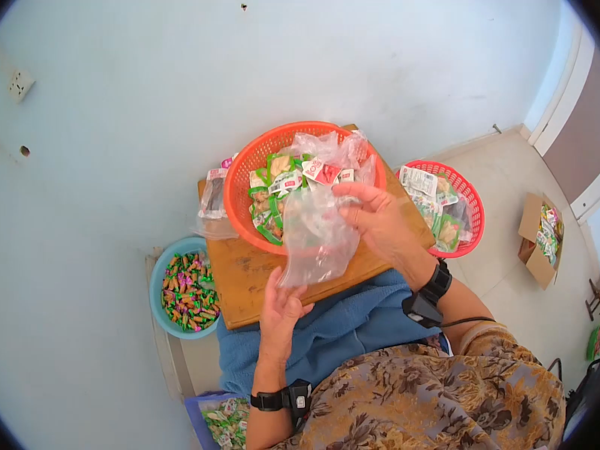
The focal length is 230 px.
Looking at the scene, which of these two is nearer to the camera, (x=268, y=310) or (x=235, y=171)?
(x=268, y=310)

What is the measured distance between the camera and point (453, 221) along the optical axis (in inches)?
26.26

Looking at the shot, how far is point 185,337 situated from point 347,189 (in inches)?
38.07

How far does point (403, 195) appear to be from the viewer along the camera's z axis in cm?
62.9

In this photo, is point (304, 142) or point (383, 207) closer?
point (383, 207)

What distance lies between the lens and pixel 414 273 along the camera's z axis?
0.984 ft

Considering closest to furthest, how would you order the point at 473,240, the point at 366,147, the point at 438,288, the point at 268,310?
the point at 438,288 → the point at 268,310 → the point at 366,147 → the point at 473,240

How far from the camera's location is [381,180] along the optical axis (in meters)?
0.506

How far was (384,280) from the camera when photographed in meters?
0.615

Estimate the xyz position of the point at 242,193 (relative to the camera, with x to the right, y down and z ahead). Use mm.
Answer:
(-156, -86, 609)

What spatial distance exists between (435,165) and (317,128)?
0.517m

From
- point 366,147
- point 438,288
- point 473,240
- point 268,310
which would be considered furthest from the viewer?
point 473,240

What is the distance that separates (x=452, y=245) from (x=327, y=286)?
0.465m

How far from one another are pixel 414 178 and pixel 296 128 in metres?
0.441

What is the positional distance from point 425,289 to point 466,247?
50.8cm

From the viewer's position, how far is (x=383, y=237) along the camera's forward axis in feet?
0.961

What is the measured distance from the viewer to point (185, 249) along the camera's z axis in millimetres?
1073

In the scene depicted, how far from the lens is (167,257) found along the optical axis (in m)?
1.048

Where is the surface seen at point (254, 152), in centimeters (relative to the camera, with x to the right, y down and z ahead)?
(-12.7, -20.3, 61.3)

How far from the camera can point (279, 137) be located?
0.630 m

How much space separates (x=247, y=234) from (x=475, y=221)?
79.5 cm

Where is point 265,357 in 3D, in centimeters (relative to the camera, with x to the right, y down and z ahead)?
(-5.1, 20.6, 31.2)
